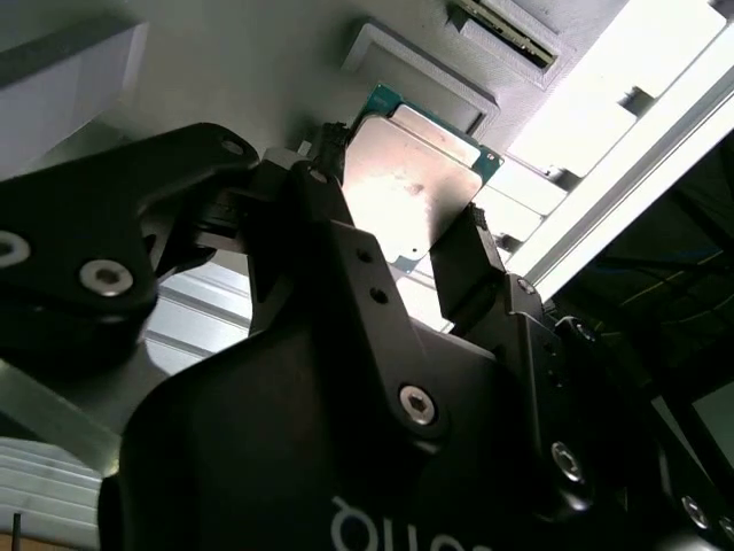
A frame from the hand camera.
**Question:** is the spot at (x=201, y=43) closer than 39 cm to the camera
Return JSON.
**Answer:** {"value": true}

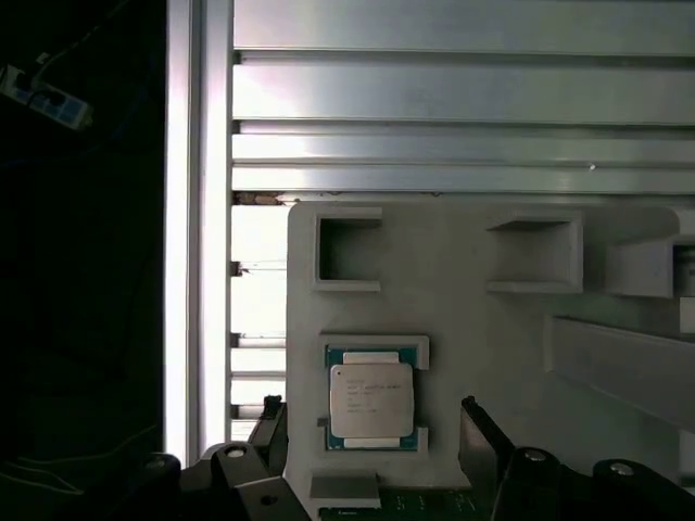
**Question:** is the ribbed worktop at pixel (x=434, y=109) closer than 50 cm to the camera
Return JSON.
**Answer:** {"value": true}

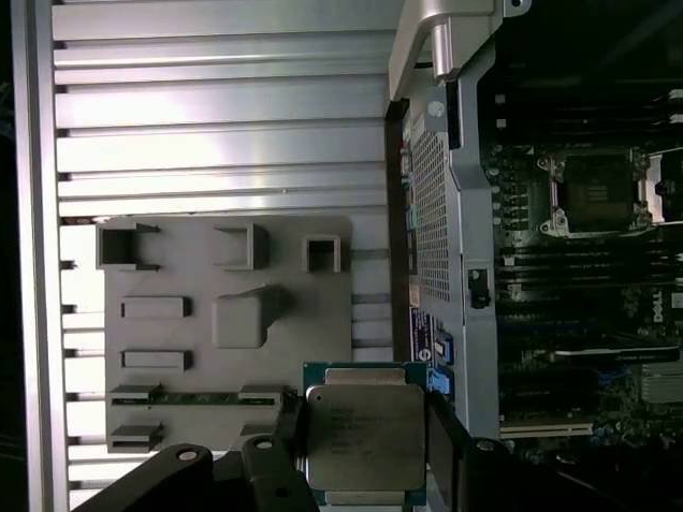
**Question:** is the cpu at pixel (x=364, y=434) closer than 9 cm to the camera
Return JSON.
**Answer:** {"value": false}

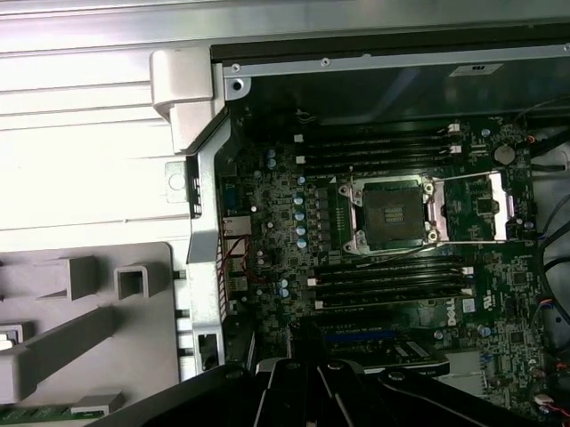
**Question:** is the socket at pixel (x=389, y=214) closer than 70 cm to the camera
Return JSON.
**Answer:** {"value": true}

